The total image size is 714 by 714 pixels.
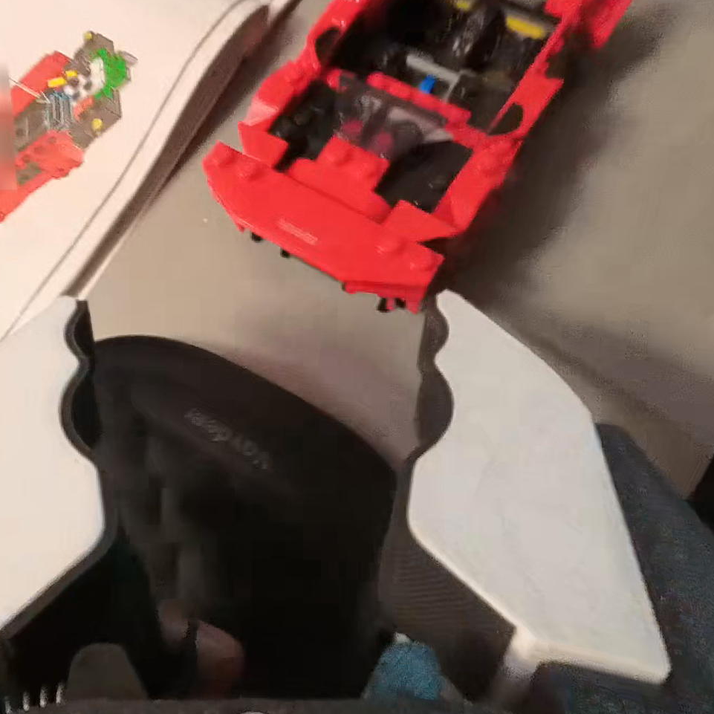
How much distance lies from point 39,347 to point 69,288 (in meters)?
0.08

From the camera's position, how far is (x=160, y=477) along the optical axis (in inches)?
5.54

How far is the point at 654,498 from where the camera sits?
8.5cm

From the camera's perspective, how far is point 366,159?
0.15 meters

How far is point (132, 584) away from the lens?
13.5 centimetres

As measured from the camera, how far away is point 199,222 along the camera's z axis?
0.18 metres

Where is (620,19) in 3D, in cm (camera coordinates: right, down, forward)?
(7.5, -10.0, 19.0)

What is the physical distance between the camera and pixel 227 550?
137 mm

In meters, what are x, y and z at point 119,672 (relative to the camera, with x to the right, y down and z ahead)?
(-0.024, 0.031, 0.057)

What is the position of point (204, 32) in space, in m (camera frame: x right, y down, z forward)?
(-0.049, -0.101, 0.176)

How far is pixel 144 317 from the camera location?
6.69 inches

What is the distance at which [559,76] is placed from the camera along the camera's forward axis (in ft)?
0.57

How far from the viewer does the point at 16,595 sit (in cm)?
6.2

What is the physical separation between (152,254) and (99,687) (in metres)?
0.14
